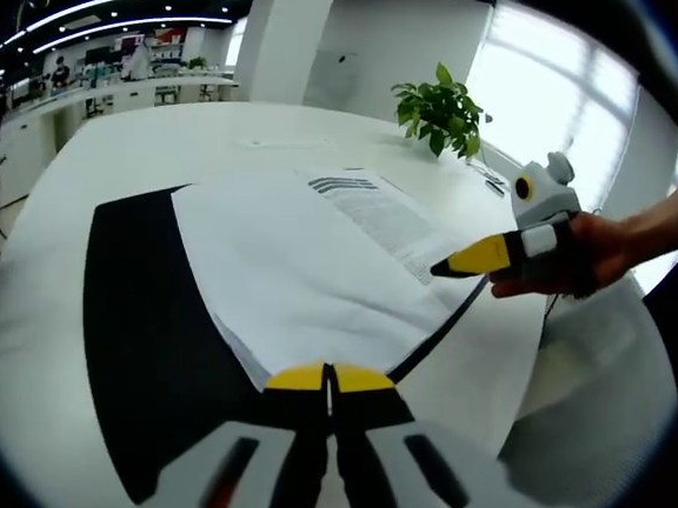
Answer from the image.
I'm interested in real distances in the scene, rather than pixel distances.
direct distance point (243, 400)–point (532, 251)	23.1 cm.
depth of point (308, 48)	217.0 cm.
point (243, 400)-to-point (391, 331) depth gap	6.7 cm.
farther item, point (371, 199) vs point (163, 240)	Point (371, 199).
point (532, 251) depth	15.2 cm.
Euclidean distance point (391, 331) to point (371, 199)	22.9 cm.
